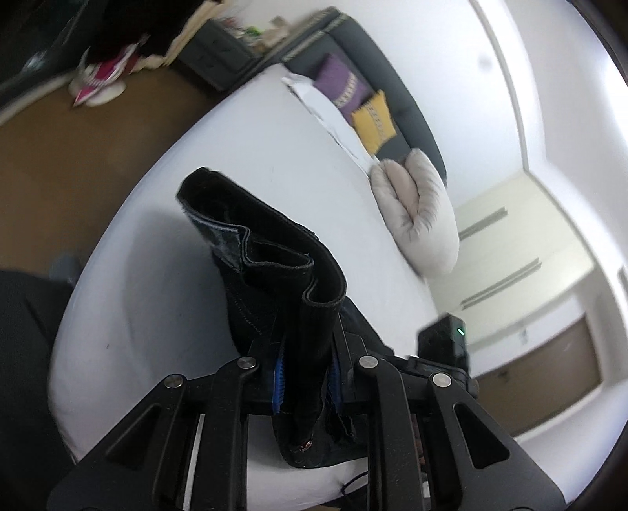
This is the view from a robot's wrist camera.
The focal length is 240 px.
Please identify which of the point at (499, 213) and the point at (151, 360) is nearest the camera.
point at (151, 360)
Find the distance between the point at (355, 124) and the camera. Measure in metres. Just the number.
1.69
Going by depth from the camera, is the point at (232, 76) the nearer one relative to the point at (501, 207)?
Yes.
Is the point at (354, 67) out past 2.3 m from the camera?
No.
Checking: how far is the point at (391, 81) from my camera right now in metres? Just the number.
1.53
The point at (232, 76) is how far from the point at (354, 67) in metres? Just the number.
0.97
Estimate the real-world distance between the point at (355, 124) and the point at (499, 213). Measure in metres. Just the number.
2.45
